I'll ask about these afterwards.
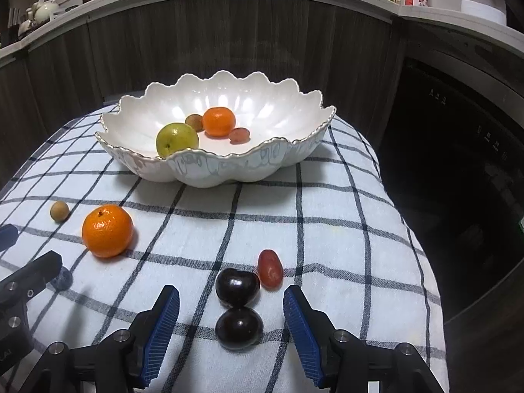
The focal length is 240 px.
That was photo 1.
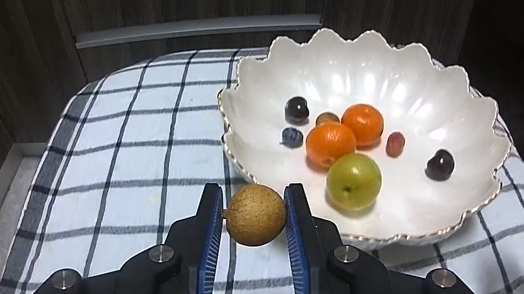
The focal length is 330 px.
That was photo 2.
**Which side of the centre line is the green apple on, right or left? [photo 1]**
left

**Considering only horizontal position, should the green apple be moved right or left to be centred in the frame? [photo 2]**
left

